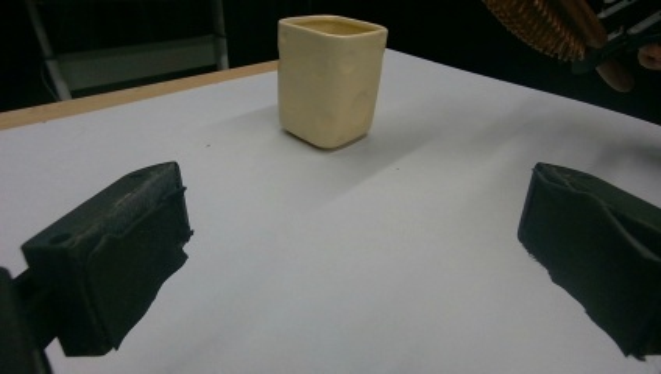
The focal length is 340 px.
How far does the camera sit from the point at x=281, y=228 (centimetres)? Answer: 24.5 centimetres
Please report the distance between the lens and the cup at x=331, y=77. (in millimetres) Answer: 293 millimetres
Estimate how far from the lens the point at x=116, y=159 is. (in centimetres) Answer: 29.8 centimetres
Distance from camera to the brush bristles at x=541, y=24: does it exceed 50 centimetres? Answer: no
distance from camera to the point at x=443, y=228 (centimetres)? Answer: 26.2 centimetres
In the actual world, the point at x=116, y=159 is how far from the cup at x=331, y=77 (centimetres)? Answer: 20.3 centimetres
